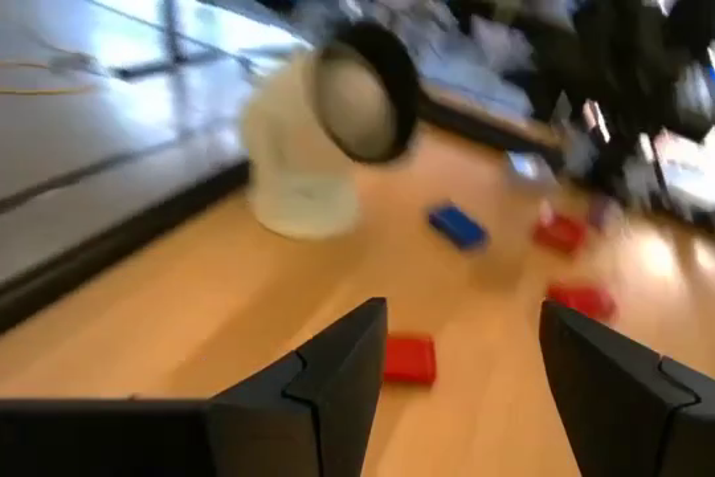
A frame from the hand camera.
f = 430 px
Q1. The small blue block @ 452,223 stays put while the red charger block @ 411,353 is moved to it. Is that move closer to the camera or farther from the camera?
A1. farther

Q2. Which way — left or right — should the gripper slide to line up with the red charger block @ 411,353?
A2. left

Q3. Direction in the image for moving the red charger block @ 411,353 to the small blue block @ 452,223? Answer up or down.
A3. up

